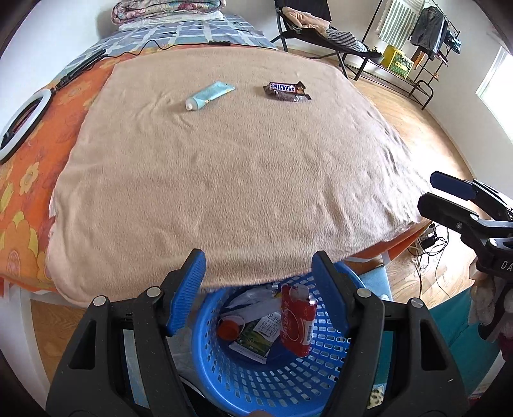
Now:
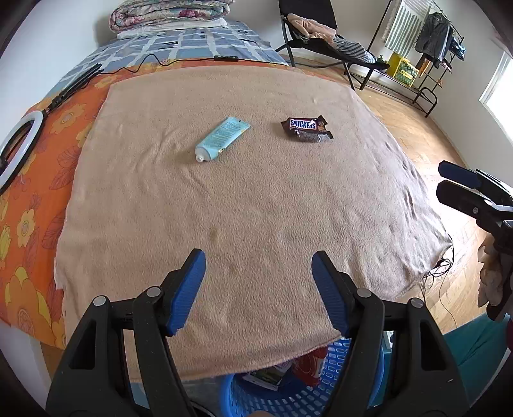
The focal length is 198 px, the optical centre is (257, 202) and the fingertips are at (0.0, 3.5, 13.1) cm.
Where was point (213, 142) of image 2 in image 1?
[201, 96]
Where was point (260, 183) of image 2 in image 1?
[239, 125]
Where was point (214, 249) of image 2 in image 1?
[193, 168]
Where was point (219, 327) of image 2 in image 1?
[190, 237]
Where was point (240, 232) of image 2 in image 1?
[218, 157]
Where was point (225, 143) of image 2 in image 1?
[211, 97]
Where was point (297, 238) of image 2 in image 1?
[270, 165]
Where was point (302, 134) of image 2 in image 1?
[281, 94]
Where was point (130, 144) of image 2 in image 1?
[132, 102]
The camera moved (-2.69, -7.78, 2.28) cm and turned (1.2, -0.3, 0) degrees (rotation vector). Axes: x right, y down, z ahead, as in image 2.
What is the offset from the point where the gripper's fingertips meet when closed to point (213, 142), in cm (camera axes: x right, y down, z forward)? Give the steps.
Match in image 1: (201, 96)
Lens distortion: too large to triangulate
Depth ≈ 24.3 cm
Right of the camera ≈ -5.6 cm
Down from the camera ≈ -7.7 cm
From the fingertips = (right, down, depth) − fingertips = (-5.6, -7.7, 24.3) − (0.0, 3.5, 13.1) = (-5.6, -11.2, 11.2) cm
Would the fingertips close on that exact spot? no
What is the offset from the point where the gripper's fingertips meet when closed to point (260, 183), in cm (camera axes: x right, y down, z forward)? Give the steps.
Match in image 1: (239, 125)
Lens distortion: too large to triangulate
Depth ≈ 23.5 cm
Right of the camera = (x − centre x) × depth ÷ focal length = (260 − 257) × 23.5 ÷ 198 = 0.4 cm
Down from the camera = (y − centre y) × depth ÷ focal length = (183 − 202) × 23.5 ÷ 198 = -2.3 cm
From the fingertips = (right, down, depth) − fingertips = (0.4, -2.3, 23.5) − (0.0, 3.5, 13.1) = (0.4, -5.8, 10.4) cm
Would the fingertips close on that exact spot? no
